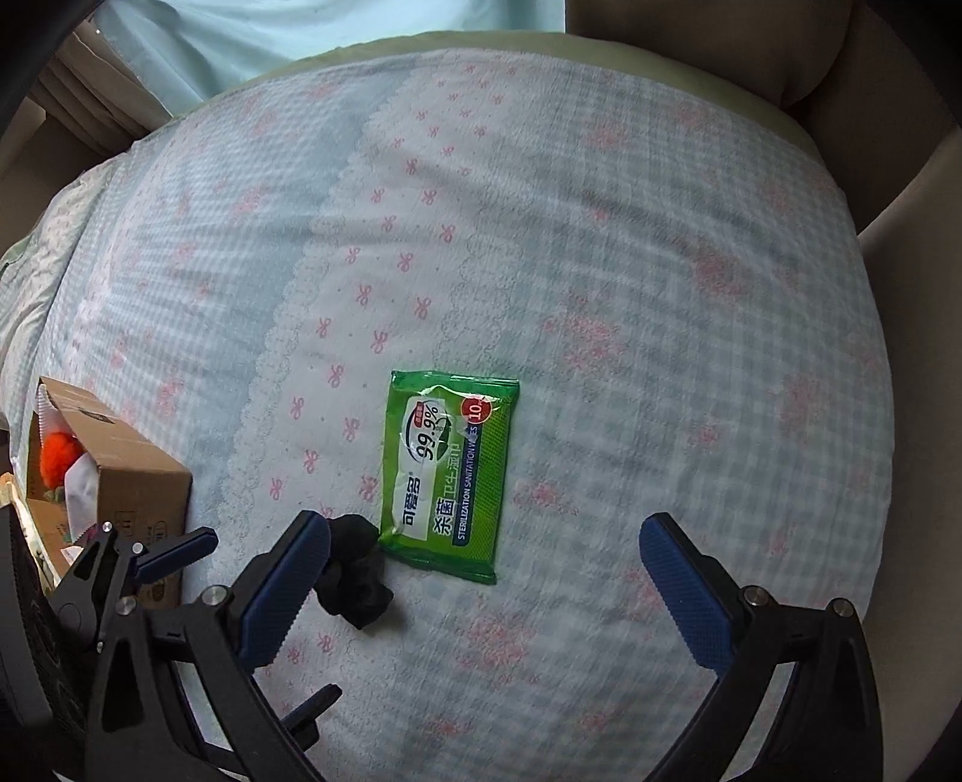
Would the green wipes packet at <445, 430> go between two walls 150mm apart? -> Yep
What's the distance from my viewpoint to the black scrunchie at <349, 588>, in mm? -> 177mm
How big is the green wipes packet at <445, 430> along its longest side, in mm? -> 117mm
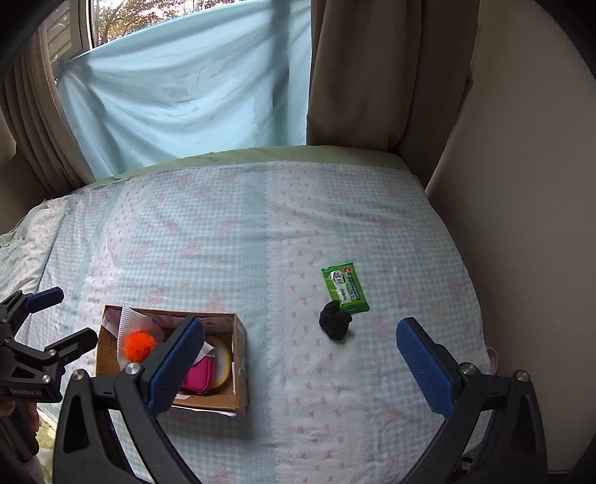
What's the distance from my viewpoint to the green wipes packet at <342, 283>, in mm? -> 499mm
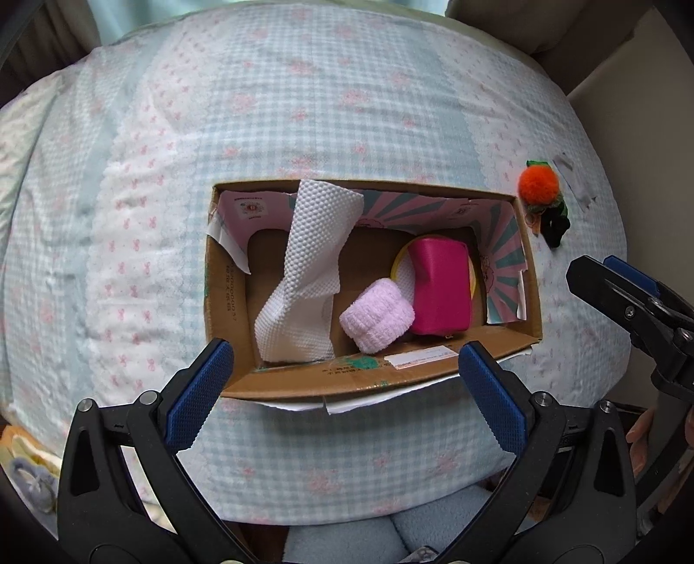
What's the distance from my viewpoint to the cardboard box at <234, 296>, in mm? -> 239mm
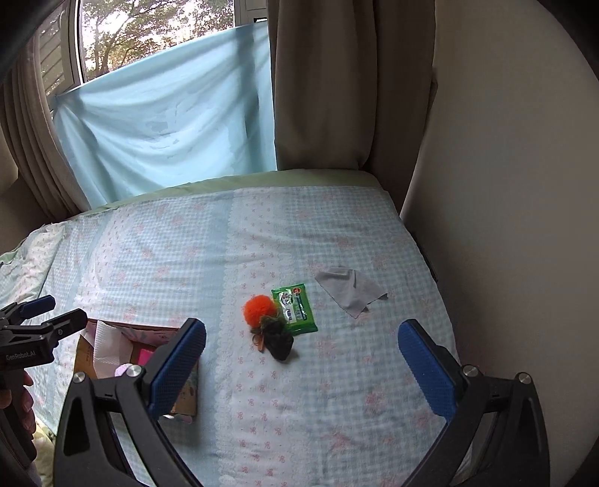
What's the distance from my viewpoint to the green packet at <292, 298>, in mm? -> 515mm
